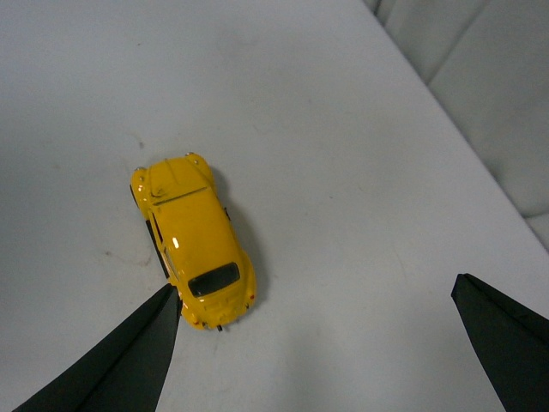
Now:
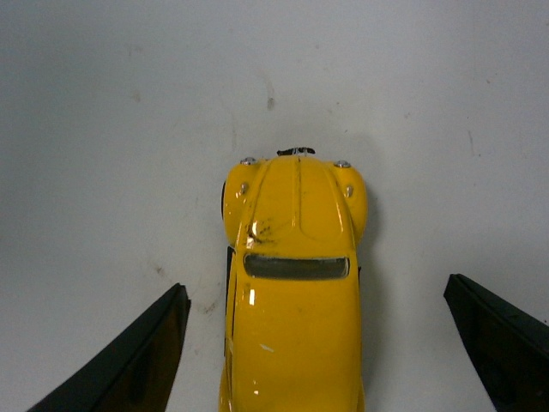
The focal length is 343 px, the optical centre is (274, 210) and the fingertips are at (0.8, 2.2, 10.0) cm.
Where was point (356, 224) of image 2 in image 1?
[206, 176]
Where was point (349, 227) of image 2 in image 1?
[202, 177]
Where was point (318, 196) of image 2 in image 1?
[181, 166]
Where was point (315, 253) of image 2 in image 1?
[188, 190]
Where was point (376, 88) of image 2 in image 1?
[196, 120]
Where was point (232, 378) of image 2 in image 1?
[172, 261]
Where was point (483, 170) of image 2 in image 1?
[268, 140]
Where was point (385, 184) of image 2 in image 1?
[221, 163]
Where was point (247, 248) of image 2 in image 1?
[155, 199]
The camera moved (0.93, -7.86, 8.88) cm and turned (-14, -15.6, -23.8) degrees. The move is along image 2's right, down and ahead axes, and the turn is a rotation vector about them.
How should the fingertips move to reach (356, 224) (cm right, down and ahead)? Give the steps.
Match in image 1: (206, 176)
Lens distortion: small
Corrected for the turn = (206, 176) rotated by (14, 15.6, 23.8) degrees = (335, 84)
Shift in y = 84 - 224 = -140 px
Pixels from centre = 84 - 210 = -126 px
Depth = (focal length * move down - pixels from centre * move ahead) / shift = (343 * (-7.86) - (-126) * 8.88) / (-140) = (-2695.98 - (-1118.88)) / (-140) = -1577.1 / (-140) = 11.3 cm
Right of the camera = (x - centre x) * depth / focal length = (356 - 274) * 11.3 / 343 = 2.7 cm
Down from the camera = (y - centre y) * depth / focal length = (224 - 210) * 11.3 / 343 = 0.5 cm
From the fingertips = (right, down, depth) - fingertips = (2.7, 0.5, 11.3) - (0.8, 2.2, 10.0) = (1.9, -1.7, 1.3) cm
Between the fingers? no
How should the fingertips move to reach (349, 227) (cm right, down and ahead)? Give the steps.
Match in image 1: (202, 177)
Lens distortion: small
Corrected for the turn = (202, 177) rotated by (14, 15.6, 23.8) degrees = (331, 83)
Shift in y = 83 - 227 = -144 px
Pixels from centre = 83 - 210 = -127 px
Depth = (focal length * move down - pixels from centre * move ahead) / shift = (343 * (-7.86) - (-127) * 8.88) / (-144) = (-2695.98 - (-1127.76)) / (-144) = -1568.22 / (-144) = 10.9 cm
Right of the camera = (x - centre x) * depth / focal length = (349 - 274) * 10.9 / 343 = 2.4 cm
Down from the camera = (y - centre y) * depth / focal length = (227 - 210) * 10.9 / 343 = 0.5 cm
From the fingertips = (right, down, depth) - fingertips = (2.4, 0.5, 10.9) - (0.8, 2.2, 10.0) = (1.6, -1.7, 0.9) cm
Between the fingers? no
